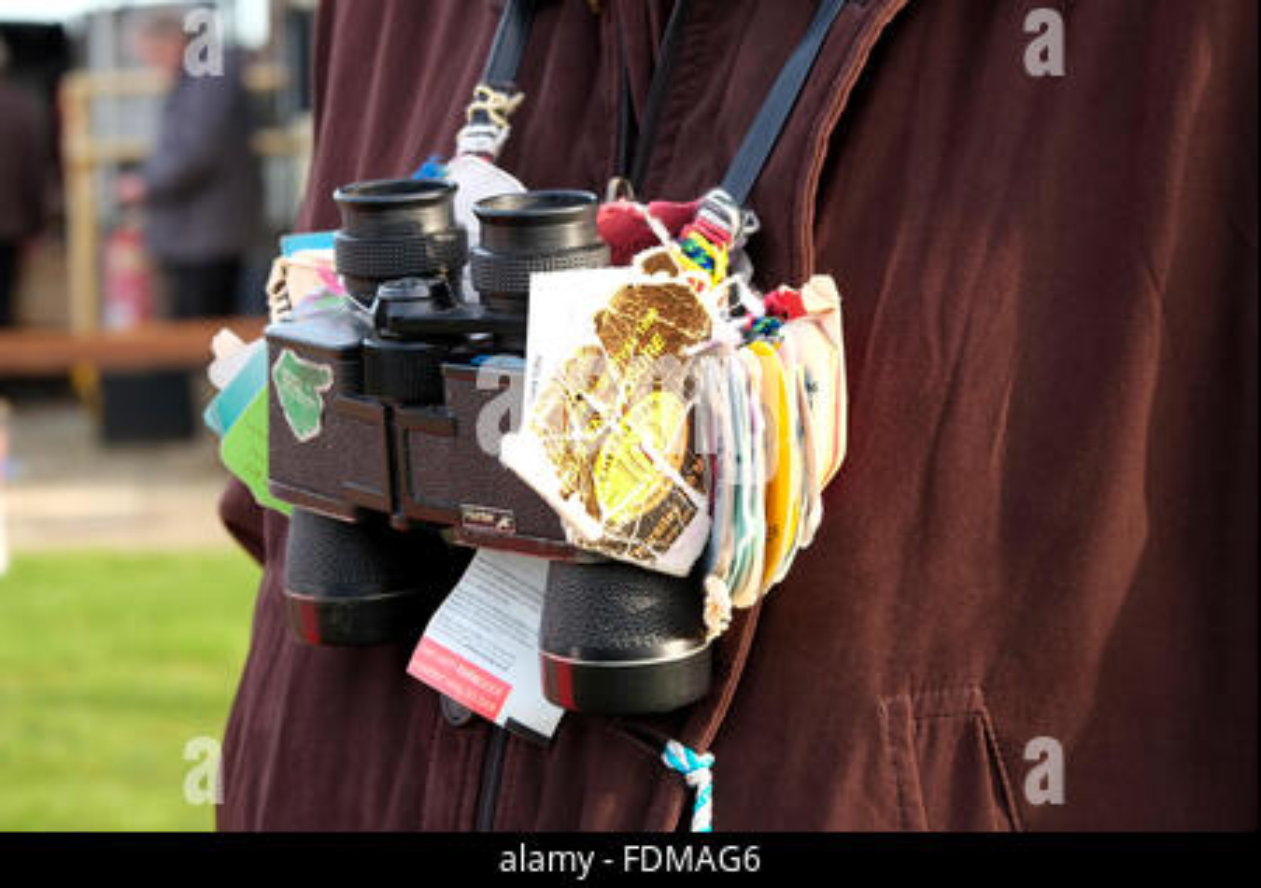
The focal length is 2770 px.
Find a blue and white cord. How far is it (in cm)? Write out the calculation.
Location: (696, 782)
Edge pixels: (676, 740), (713, 830)
Span in the image = sqrt((713 - 676)^2 + (830 - 740)^2) = 97 px
Real span: about 3.6 cm
Distance from the camera = focal length * real span / span in the image = 2770 * 3.6 / 97 = 102.8 cm
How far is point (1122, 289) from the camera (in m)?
1.02
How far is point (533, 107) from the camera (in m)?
1.15
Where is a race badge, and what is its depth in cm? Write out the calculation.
Location: (301, 393)
Edge pixels: (287, 348), (309, 438)
Span in the image = sqrt((309 - 287)^2 + (438 - 348)^2) = 93 px
Real span: about 3.6 cm
Distance from the camera = focal length * real span / span in the image = 2770 * 3.6 / 93 = 107.2 cm
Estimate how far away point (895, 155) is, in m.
1.03
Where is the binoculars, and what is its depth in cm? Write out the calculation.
Location: (435, 460)
Edge pixels: (340, 191), (570, 707)
Span in the image = sqrt((570 - 340)^2 + (707 - 191)^2) = 565 px
Real span: about 20.9 cm
Distance from the camera = focal length * real span / span in the image = 2770 * 20.9 / 565 = 102.5 cm
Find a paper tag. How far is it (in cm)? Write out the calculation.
Location: (491, 645)
Edge pixels: (483, 550), (500, 724)
Span in the image = sqrt((500 - 483)^2 + (724 - 550)^2) = 175 px
Real span: about 6.8 cm
Distance from the camera = focal length * real span / span in the image = 2770 * 6.8 / 175 = 107.6 cm
